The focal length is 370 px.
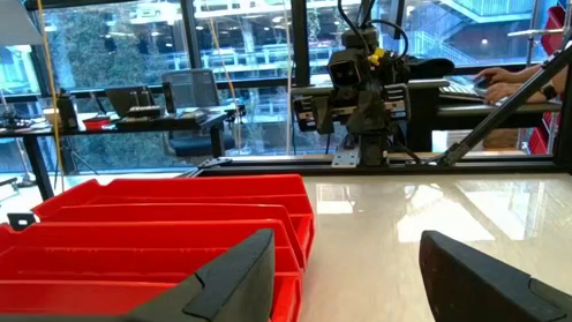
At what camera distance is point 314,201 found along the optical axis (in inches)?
23.73

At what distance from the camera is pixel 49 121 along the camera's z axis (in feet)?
7.091

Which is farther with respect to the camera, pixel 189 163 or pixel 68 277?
pixel 189 163

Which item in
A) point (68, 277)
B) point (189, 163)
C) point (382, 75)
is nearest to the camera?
point (68, 277)

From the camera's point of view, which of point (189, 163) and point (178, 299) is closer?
point (178, 299)

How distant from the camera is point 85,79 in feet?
11.213

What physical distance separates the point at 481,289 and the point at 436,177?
62.9 cm

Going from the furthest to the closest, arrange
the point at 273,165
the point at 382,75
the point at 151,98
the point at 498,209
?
the point at 151,98 > the point at 273,165 > the point at 382,75 > the point at 498,209

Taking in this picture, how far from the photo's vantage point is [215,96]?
2.587 meters

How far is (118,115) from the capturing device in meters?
2.200

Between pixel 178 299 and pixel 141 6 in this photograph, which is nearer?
pixel 178 299

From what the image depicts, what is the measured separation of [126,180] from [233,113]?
5.875 feet

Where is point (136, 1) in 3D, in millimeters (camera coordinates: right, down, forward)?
(-1209, -1289, 3166)

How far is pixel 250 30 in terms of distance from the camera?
3110 millimetres

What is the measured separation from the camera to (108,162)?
10.481 ft

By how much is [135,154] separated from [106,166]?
303 mm

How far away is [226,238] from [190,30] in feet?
10.203

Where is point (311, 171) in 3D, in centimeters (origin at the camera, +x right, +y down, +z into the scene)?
(5.3, 2.2, 75.3)

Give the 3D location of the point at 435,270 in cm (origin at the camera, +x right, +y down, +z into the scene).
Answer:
(3.8, 2.8, 9.1)

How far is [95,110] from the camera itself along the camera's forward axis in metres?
2.470

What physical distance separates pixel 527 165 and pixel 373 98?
35.2cm

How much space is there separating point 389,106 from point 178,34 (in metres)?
2.978

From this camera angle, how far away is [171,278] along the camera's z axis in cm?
35.6
